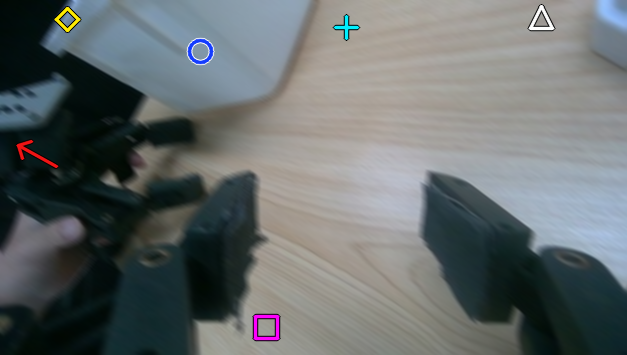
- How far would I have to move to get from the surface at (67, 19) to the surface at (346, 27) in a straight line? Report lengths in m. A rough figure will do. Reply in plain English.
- Going straight from the surface at (67, 19) to the surface at (346, 27) covers 0.18 m.
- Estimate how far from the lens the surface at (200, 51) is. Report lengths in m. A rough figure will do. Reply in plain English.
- The range from the camera to the surface at (200, 51) is 0.21 m.
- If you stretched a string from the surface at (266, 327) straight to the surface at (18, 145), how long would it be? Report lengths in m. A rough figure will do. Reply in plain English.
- The segment joining the surface at (266, 327) and the surface at (18, 145) has a length of 0.20 m.
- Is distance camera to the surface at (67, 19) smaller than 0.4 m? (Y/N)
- Y
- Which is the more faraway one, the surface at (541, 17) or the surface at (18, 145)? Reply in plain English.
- Looking at the surface at (541, 17) and the surface at (18, 145), the one further back is the surface at (18, 145).
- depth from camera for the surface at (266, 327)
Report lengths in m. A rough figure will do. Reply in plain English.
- In camera coordinates, the surface at (266, 327) has a depth of 0.17 m.
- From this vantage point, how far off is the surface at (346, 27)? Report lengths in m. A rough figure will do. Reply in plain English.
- From where the picture was taken, the surface at (346, 27) is about 0.23 m away.
